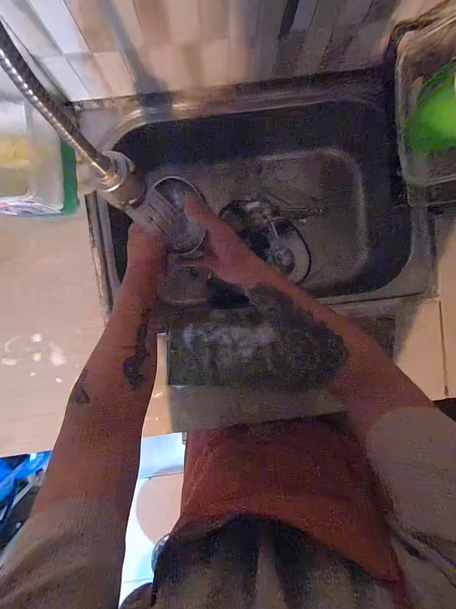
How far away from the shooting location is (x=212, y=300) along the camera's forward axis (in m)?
0.448

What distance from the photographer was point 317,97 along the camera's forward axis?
0.446 meters

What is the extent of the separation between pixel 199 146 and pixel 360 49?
295 mm

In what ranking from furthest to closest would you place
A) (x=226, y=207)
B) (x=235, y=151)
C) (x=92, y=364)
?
1. (x=226, y=207)
2. (x=235, y=151)
3. (x=92, y=364)

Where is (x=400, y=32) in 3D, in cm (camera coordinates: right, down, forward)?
(24.8, -39.0, 35.8)

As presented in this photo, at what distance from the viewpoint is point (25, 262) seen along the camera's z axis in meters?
0.445

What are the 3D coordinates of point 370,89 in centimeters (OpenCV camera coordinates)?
(23.6, -35.7, 41.3)

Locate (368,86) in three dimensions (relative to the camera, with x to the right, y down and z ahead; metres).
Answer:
(0.233, -0.360, 0.413)

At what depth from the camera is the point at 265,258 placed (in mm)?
582

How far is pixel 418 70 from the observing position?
0.370 m

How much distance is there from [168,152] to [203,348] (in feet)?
1.260

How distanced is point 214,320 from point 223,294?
49 millimetres

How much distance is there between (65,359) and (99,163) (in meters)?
0.357

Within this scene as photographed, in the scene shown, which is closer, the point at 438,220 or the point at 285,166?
the point at 438,220

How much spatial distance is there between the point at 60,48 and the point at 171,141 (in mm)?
188

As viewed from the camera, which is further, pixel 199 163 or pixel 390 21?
pixel 199 163

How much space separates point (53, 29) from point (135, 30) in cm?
9.8

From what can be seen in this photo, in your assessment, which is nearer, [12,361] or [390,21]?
[390,21]

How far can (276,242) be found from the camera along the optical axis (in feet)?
1.867

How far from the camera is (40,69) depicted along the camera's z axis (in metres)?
0.352

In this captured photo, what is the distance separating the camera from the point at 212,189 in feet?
1.812

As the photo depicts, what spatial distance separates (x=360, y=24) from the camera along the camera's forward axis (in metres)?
0.364

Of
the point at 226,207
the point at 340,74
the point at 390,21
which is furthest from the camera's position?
the point at 226,207
